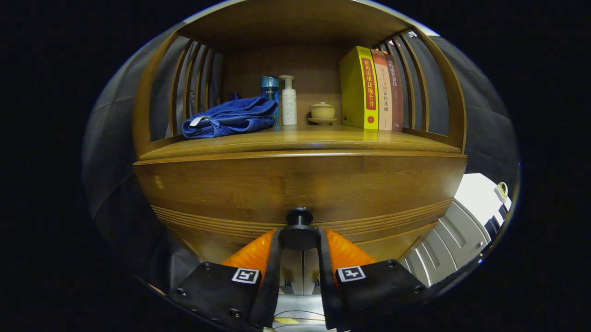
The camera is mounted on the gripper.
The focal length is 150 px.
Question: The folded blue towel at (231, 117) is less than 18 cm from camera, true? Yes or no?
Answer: No

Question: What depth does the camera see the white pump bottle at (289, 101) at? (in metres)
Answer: About 0.444 m

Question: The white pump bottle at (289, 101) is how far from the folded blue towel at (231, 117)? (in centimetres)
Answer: About 27.8 cm

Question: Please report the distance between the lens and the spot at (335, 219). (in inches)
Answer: About 6.4 in

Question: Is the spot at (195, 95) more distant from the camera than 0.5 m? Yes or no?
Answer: No

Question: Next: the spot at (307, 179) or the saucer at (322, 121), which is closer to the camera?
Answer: The spot at (307, 179)

